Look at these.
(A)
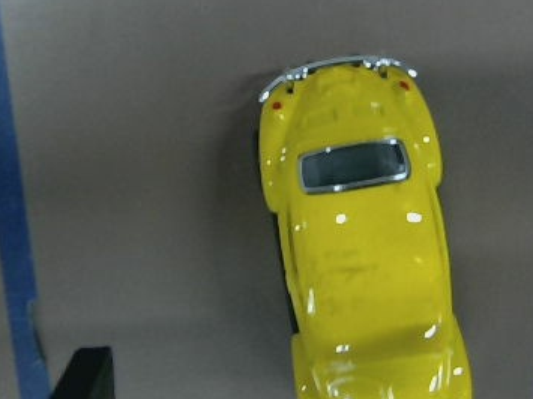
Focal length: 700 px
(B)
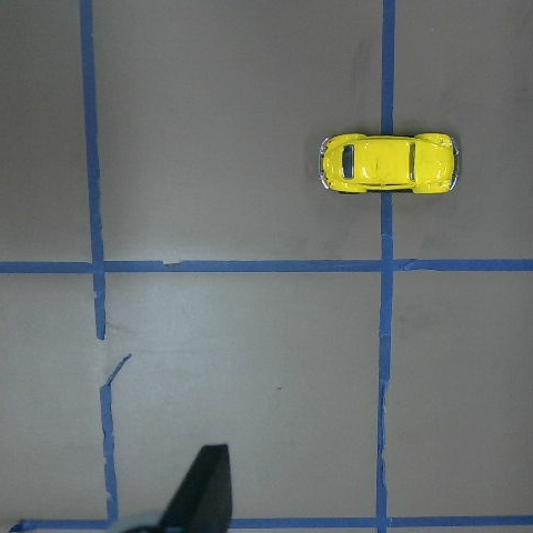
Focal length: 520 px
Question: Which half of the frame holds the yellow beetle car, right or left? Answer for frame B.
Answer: Right

